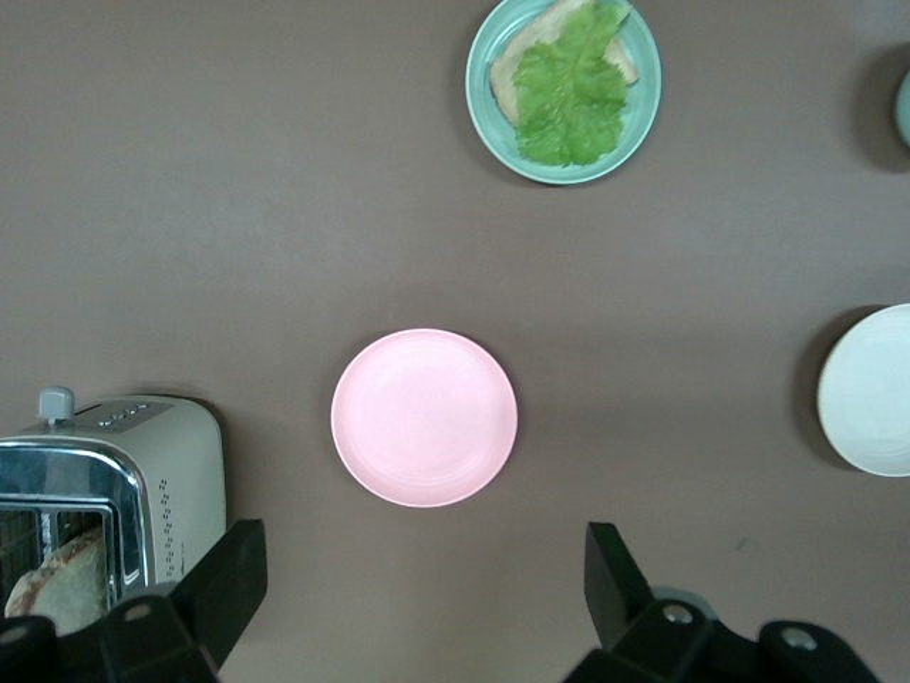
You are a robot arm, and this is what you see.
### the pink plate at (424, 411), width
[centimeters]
Something like 20.2 centimeters.

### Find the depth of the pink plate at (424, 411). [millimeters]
That's 615 millimeters.

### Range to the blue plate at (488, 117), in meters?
It's 0.568 meters away.

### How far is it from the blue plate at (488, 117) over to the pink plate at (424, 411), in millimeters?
Somewhere around 320 millimeters.

